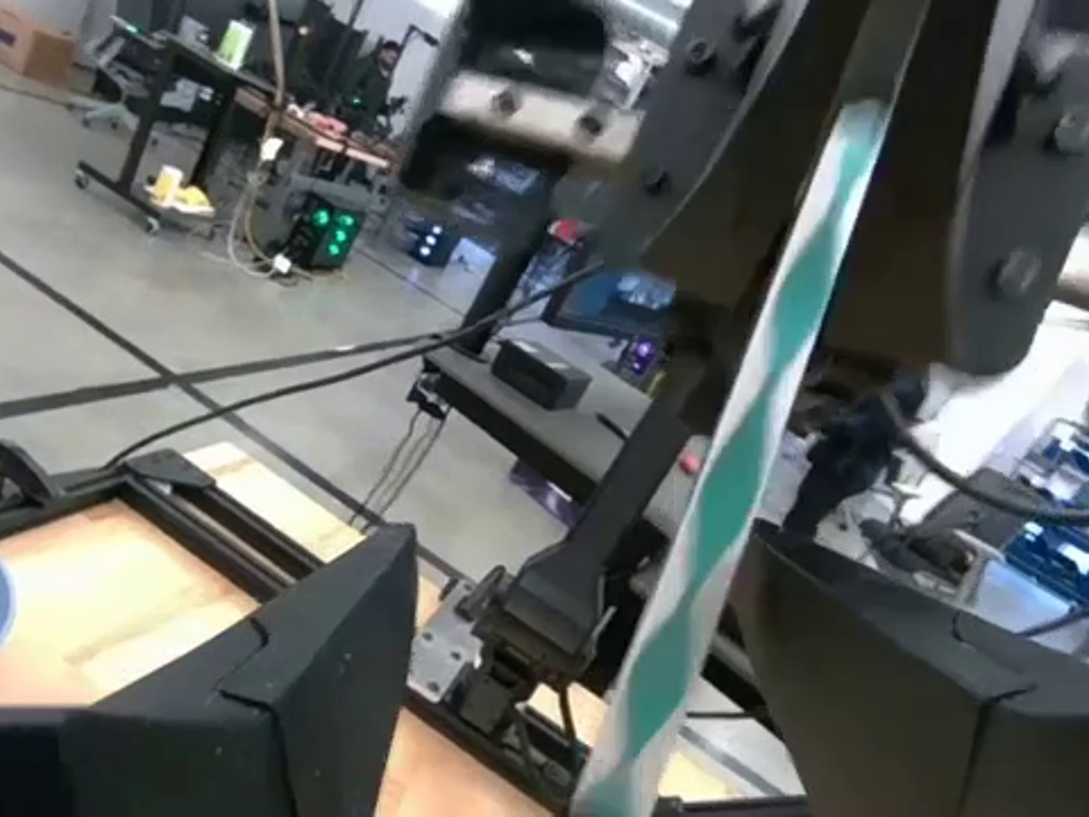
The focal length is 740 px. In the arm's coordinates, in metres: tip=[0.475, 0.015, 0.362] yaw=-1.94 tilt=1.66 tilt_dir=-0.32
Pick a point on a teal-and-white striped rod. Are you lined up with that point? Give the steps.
Teal-and-white striped rod: pixel (745, 430)
Spot straight below the gripper: (568, 544)
Offset right in the image ≈ 0.006 m
Offset up in the image ≈ -0.016 m (measured in the arm's xy plane; from this camera angle, the point appears above the landing spot)
Image right, in the arm's axes = (cos(yaw), sin(yaw)) = (cos(-1.94), sin(-1.94)) = (-0.361, -0.933)
Image up, in the arm's axes = (-sin(yaw), cos(yaw)) = (0.933, -0.361)
Move = offset right × image right + offset up × image up = 0.006 × (-0.361, -0.933) + (-0.016) × (0.933, -0.361) = (-0.017, 0.000) m
Goal = tip + move = (0.475, 0.015) + (-0.017, 0.000) = (0.458, 0.015) m
Length of the move = √((-0.017)² + 0.000²) = 0.017 m
Lined up (within 0.02 m)? 0.017 < 0.02, so yes
